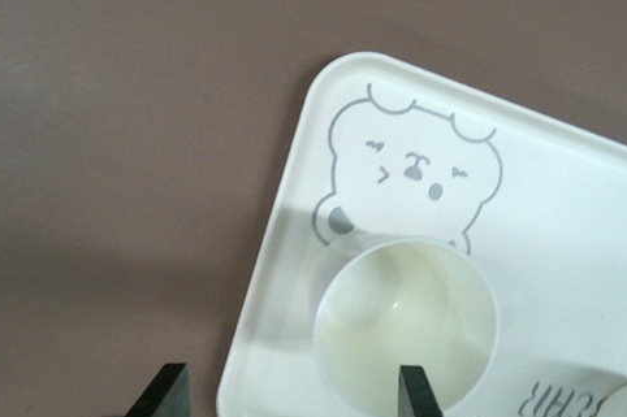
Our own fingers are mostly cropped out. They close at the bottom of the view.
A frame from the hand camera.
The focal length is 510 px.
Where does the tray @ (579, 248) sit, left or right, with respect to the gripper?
right
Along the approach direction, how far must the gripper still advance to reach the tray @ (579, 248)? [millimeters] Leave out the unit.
134
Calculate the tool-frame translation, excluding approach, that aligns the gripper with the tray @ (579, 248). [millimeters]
right by 160 / up by 30
